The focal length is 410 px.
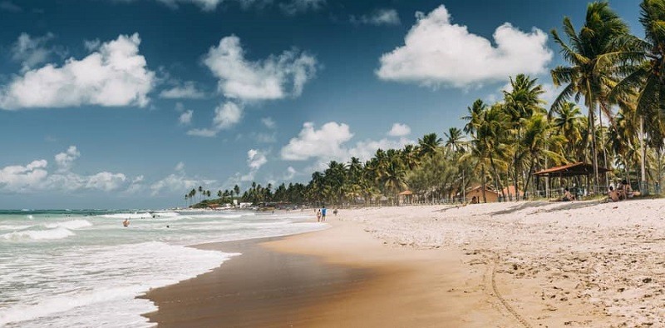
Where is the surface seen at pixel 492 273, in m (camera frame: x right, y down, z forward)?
(3.43, 2.35, 8.71)

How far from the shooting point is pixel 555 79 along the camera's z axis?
28.6 m

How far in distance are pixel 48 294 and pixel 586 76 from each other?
30.5 meters

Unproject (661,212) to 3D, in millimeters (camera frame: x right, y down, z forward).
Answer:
(12632, 1868, 15602)

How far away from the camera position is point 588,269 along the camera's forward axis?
8.12 m

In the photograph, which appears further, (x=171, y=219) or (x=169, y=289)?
(x=171, y=219)

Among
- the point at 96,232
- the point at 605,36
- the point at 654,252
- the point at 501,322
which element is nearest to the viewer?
the point at 501,322

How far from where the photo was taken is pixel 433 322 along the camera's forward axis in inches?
225

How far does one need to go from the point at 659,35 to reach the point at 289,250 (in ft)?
64.8

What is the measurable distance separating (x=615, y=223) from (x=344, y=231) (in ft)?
53.2

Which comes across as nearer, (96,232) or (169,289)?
(169,289)

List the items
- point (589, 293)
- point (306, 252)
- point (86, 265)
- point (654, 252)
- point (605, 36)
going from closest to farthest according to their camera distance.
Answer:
point (589, 293), point (654, 252), point (86, 265), point (306, 252), point (605, 36)

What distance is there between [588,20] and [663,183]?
12408 mm

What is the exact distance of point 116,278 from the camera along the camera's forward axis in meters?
11.4

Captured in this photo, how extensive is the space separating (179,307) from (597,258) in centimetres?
921

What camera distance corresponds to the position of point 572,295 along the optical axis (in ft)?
20.8

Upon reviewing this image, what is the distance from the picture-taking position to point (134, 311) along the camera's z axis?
7.82 m

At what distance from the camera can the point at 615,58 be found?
22.5 meters

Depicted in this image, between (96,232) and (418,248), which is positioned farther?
(96,232)

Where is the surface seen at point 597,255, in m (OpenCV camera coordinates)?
(6.42, 2.21, 9.84)

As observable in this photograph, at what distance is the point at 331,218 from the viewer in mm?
60031

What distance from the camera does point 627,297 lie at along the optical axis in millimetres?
5848

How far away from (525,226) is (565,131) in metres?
37.1
